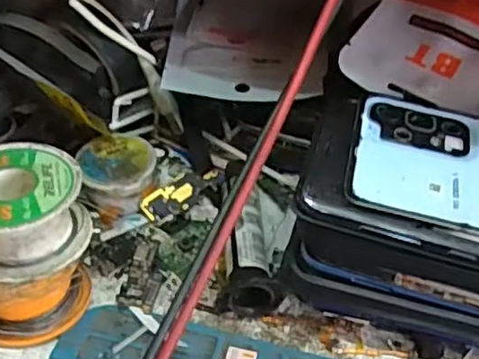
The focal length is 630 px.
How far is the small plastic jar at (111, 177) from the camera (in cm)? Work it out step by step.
Opposite edges: (111, 133), (111, 221)
True span: about 4.3 cm
Apparent span = 221 - 133 = 88 px
Distance = focal length * true span / apparent span = 630 * 4.3 / 88 = 30.8 cm
